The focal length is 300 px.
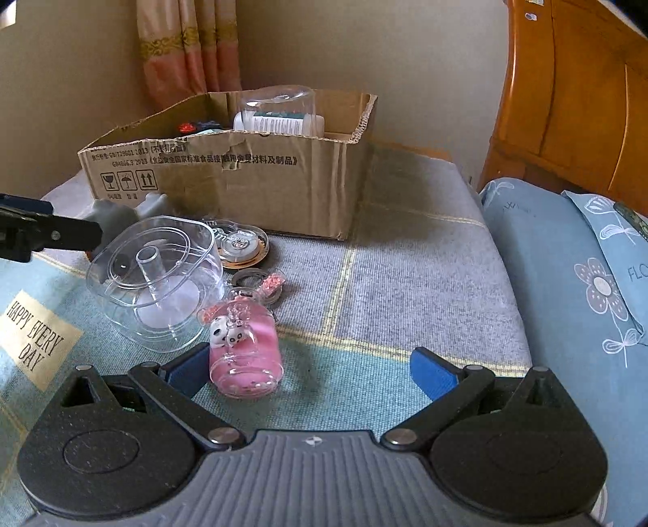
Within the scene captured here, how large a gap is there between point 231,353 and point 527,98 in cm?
75.8

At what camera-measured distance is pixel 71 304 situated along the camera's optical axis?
170 millimetres

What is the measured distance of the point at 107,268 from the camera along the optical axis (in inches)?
5.89

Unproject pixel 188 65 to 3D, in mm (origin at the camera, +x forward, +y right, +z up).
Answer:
(527, -290, 493)

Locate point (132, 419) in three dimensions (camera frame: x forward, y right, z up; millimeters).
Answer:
(55, -42, -33)

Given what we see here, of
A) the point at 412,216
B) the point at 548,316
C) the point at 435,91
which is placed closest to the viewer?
the point at 412,216

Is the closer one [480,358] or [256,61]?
[480,358]

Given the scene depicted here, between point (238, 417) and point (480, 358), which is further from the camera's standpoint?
point (480, 358)

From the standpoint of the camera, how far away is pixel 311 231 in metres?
0.214

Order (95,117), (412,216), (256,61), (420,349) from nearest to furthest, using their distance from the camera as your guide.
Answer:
(420,349)
(412,216)
(95,117)
(256,61)

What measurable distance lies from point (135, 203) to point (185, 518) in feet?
0.854

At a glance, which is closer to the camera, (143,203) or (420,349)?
(420,349)

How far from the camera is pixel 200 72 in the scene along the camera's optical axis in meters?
0.547

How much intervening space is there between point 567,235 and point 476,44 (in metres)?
0.563

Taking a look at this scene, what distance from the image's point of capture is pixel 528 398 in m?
0.064

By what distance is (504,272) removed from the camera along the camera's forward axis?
0.205 m

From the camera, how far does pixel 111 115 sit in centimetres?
53.1

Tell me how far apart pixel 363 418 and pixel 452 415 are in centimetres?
7.5

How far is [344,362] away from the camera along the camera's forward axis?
15.2cm

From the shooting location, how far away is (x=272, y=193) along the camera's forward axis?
19.8 centimetres

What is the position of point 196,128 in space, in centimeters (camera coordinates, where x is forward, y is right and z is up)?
(31.0, -14.0, 17.8)

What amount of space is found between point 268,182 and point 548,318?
1.234ft

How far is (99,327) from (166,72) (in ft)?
2.208
